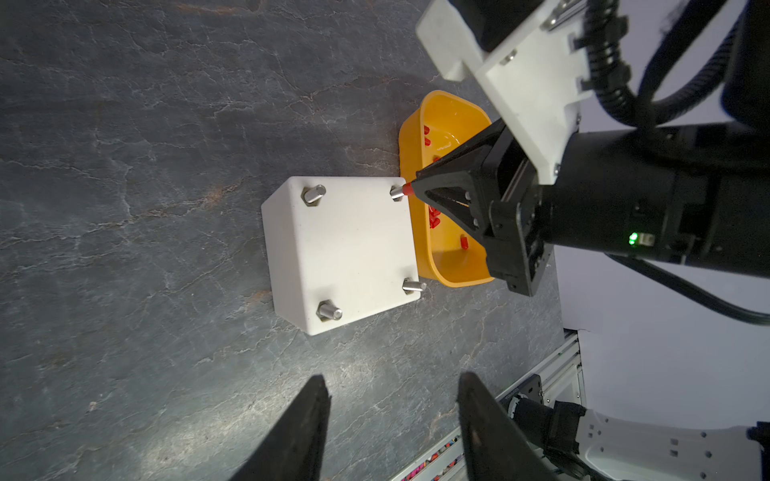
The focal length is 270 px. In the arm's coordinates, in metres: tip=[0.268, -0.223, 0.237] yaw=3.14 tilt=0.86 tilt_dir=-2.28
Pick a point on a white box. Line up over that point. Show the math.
White box: pixel (341, 244)
Spot straight below the gripper: (256, 319)
Error right in the picture: about 0.034 m
Error up in the picture: about 0.061 m
Picture right, in the arm's axes = (cos(yaw), sin(yaw)) = (cos(3.14), sin(3.14)) = (-1.000, 0.002)
Picture up, in the arm's axes = (-sin(yaw), cos(yaw)) = (-0.002, -1.000)
Move = error right * picture right + error up * picture up = 0.034 * (-1.000, 0.002) + 0.061 * (-0.002, -1.000) = (-0.034, -0.061) m
Goal = tip + move = (0.268, -0.223) + (-0.034, -0.061) = (0.234, -0.284) m
Distance to move = sqrt((-0.034)^2 + (-0.061)^2) = 0.070 m
Lined up already (within 0.02 m)? 0.070 >= 0.02, so no
